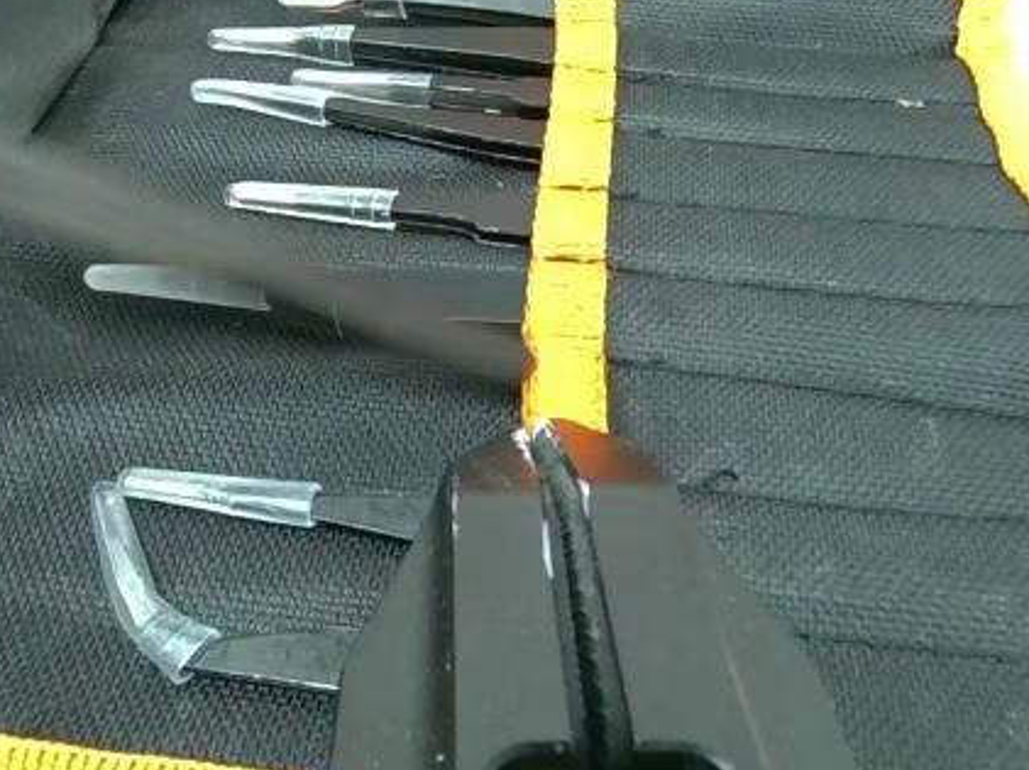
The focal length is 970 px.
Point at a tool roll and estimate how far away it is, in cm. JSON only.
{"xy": [793, 287], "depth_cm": 12.5}
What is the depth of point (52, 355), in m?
0.127
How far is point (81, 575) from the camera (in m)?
0.106
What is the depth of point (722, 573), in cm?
7.0
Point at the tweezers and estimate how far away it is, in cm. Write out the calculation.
Pixel: (494, 216)
Opposite edges: (230, 207), (530, 218)
Size in the image = sqrt((530 - 230)^2 + (218 - 207)^2) = 300 px
Actual size: about 4.6 cm
Depth = focal length * actual size / size in the image = 970 * 4.6 / 300 = 14.9 cm
